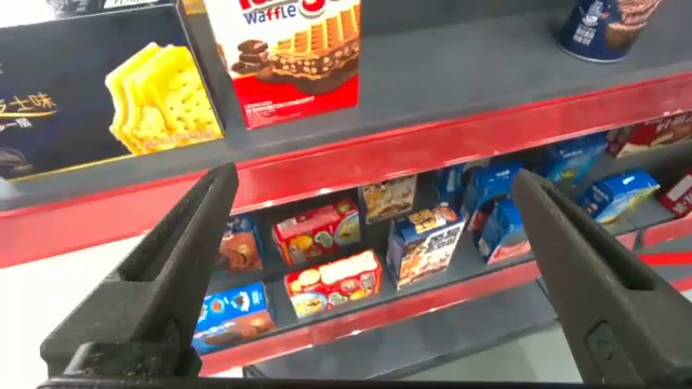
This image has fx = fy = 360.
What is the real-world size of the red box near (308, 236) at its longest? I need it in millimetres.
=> around 146 mm
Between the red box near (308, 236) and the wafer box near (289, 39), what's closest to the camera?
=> I'd say the wafer box.
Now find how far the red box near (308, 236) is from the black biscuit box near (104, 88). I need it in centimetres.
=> Straight line: 40.8 cm.
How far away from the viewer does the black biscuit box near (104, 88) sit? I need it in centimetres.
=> Close to 22.7 cm.
